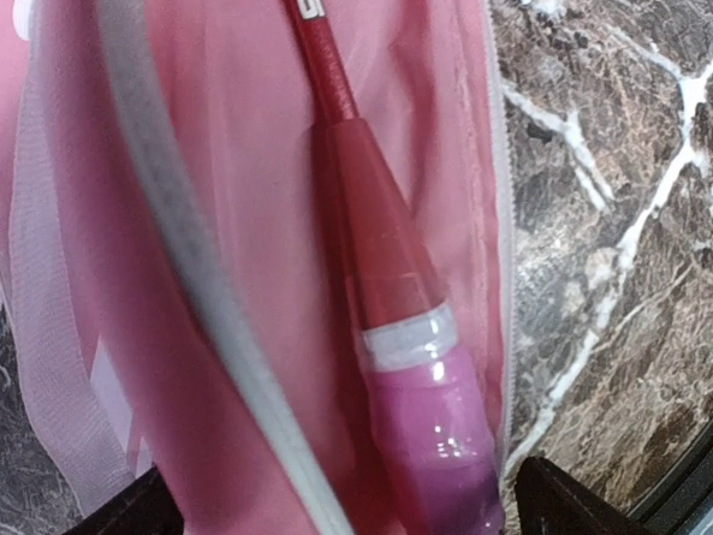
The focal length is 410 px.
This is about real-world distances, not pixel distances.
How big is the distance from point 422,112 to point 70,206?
98mm

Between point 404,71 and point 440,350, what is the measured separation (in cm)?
7.1

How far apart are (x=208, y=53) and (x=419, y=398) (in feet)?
0.323

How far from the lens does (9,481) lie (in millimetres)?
103

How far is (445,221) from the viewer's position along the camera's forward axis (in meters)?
0.105

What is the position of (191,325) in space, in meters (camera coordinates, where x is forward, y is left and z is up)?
(0.094, 0.040, -0.014)

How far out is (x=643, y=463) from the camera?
119mm

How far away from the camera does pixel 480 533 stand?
8.5 cm

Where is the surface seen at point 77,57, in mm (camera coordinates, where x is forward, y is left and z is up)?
(86, 76, 59)

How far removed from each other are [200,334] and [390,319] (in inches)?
1.81

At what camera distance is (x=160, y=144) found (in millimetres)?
92

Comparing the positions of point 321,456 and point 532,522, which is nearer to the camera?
point 532,522

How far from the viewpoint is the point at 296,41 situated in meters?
0.096

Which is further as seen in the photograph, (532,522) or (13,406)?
(13,406)

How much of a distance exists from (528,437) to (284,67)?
12.7 cm

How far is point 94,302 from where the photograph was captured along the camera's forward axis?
9.5 centimetres

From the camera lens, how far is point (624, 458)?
0.386 feet

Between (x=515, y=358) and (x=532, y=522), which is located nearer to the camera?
(x=532, y=522)

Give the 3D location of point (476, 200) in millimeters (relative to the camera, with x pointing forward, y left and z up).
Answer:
(106, -32, 18)

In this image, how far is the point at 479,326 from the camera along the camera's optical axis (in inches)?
4.27

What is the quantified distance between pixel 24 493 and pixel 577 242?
212 mm
